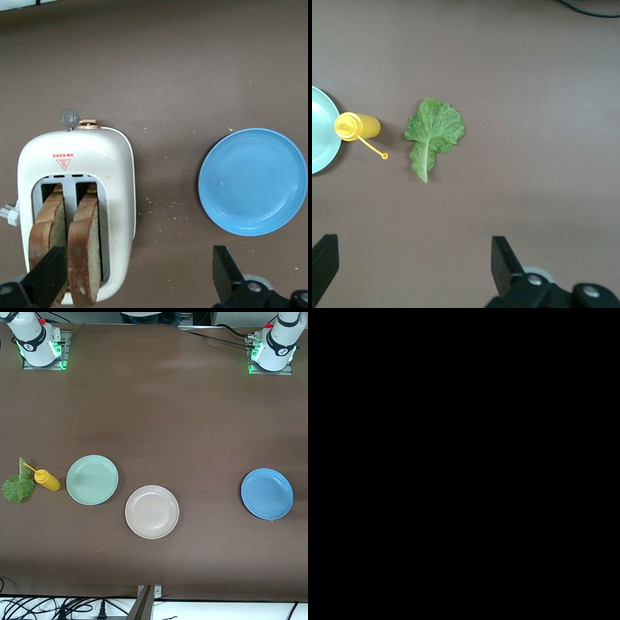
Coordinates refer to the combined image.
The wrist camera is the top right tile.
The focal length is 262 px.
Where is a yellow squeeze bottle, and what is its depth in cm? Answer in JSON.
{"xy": [356, 127], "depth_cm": 42.1}
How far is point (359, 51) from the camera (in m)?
0.560
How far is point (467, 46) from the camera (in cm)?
55.6
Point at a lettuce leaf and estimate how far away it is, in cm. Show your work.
Position in the image: (432, 135)
Edge pixels: (410, 159), (452, 106)
Size in pixels = √((452 − 410)² + (159 − 106)²) = 68 px
True size ≈ 14.2 cm
Depth = focal length × true size / size in pixels = 262 × 14.2 / 68 = 54.7 cm
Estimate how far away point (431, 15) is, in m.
0.552
